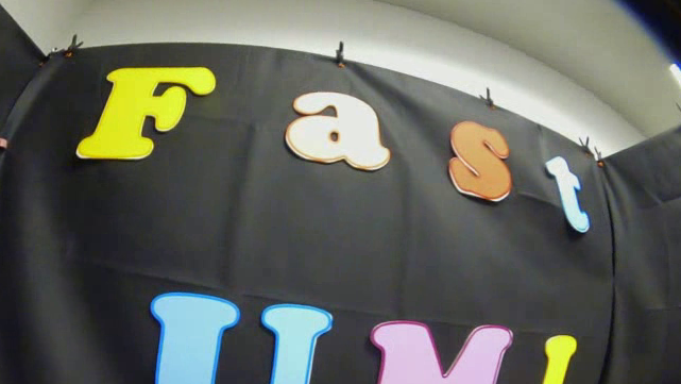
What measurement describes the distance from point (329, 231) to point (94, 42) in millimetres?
946

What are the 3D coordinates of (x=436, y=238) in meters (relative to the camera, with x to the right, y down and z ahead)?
(0.219, 0.106, 0.744)

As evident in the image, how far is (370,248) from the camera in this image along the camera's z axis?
2.262 ft

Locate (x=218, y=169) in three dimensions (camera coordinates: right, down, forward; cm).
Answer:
(-24.5, -5.7, 66.6)

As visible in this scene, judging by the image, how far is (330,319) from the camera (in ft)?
1.935

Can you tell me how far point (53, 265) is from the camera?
1.498ft

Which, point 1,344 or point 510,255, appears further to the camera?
point 510,255

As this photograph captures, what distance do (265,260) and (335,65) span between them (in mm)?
680

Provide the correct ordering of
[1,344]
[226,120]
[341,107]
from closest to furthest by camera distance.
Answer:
[1,344] < [226,120] < [341,107]

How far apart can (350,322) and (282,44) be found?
0.866 metres

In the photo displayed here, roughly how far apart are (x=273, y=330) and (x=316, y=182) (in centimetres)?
35.4

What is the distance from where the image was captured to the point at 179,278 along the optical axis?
53.8cm

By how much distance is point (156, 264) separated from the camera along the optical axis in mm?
535

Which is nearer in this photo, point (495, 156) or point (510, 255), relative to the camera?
point (510, 255)

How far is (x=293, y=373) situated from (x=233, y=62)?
85.0 centimetres

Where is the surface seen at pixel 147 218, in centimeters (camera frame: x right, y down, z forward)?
(-36.3, 4.7, 56.7)

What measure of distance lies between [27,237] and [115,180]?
0.773 ft

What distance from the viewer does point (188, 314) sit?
20.10 inches

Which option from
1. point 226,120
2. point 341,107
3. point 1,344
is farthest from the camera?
point 341,107

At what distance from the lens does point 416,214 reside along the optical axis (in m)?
0.761

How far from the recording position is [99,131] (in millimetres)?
616

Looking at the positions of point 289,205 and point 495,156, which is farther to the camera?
point 495,156

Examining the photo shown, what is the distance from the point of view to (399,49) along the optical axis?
112.5 centimetres
